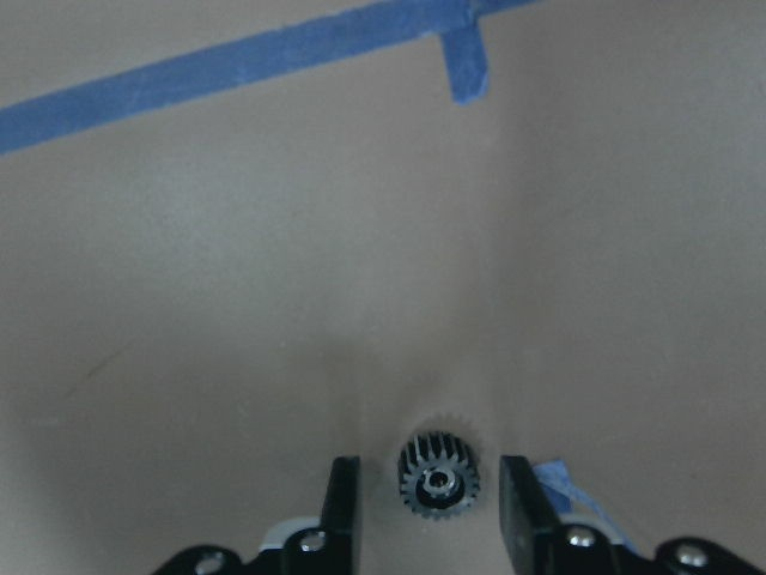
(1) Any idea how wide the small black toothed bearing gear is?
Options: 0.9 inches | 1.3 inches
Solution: 0.9 inches
